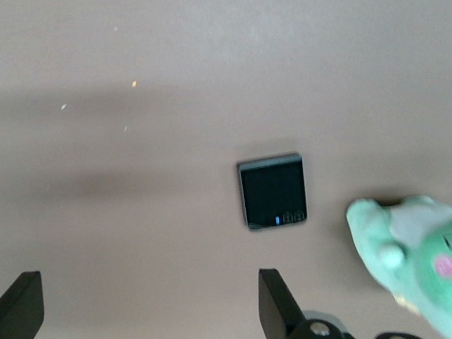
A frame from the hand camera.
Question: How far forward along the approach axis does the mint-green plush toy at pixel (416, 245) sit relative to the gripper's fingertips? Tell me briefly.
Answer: 16.3 cm more.

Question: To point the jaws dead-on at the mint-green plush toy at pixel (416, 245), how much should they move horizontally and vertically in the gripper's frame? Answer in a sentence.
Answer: The alignment correction needed for the mint-green plush toy at pixel (416, 245) in the gripper's own frame is 23.4 cm to the right and 5.4 cm down.

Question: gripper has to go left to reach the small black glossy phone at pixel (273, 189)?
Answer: Nope

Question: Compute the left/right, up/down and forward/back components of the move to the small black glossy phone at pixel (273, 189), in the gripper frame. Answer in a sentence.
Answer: Move the gripper 12.6 cm to the right, 2.4 cm down and 25.9 cm forward.

